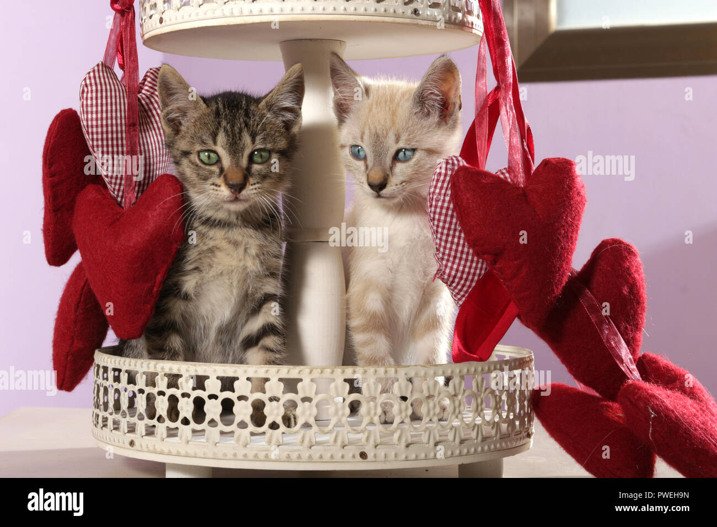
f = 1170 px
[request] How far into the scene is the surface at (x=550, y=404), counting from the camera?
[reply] It's 71.5 centimeters away.
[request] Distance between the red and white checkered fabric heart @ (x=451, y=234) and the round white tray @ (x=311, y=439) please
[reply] My estimate is 14.2 centimeters.
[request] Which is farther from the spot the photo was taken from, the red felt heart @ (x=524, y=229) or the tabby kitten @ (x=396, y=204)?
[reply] The tabby kitten, I'd say.
